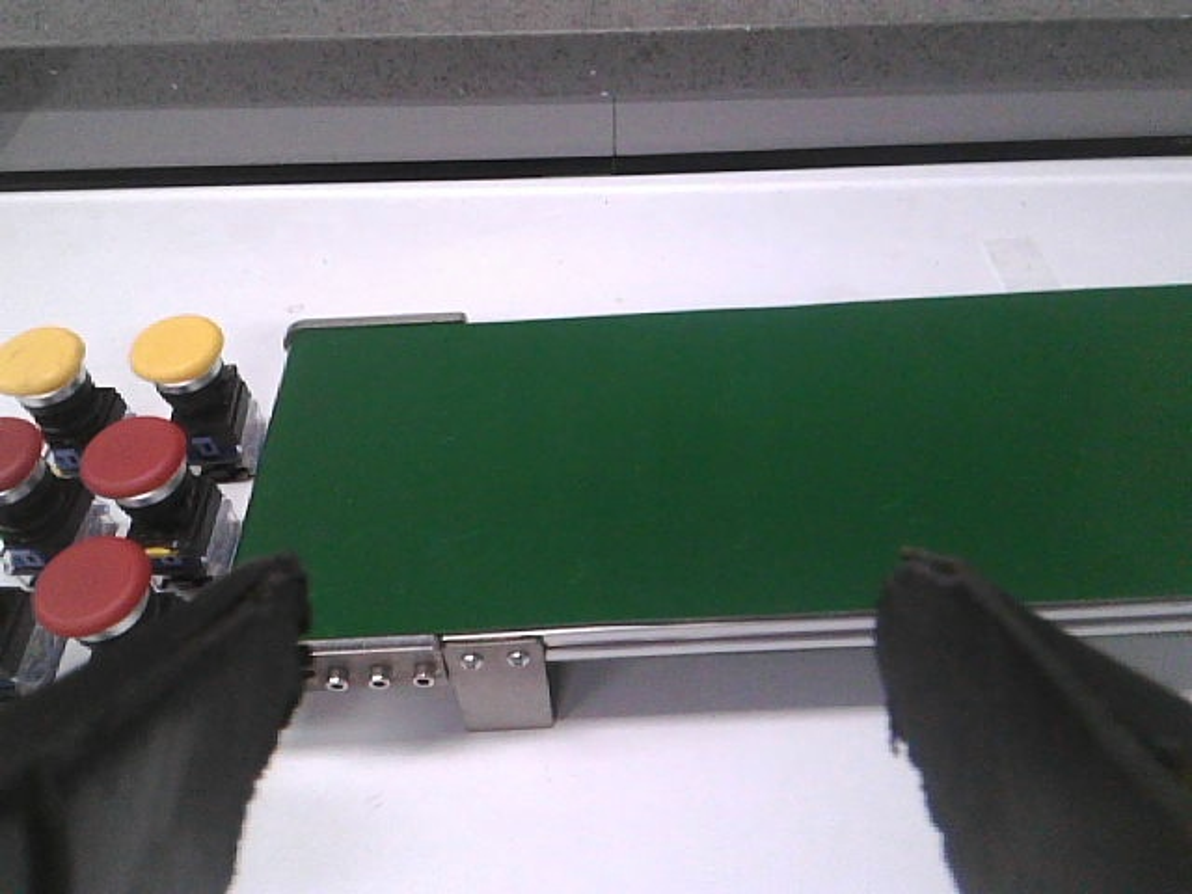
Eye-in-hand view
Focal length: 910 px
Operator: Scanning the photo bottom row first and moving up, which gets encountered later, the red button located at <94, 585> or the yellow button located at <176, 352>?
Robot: The yellow button
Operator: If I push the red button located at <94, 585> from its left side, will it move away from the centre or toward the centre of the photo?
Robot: Toward the centre
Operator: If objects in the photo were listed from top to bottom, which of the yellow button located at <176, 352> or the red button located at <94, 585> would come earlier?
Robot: The yellow button
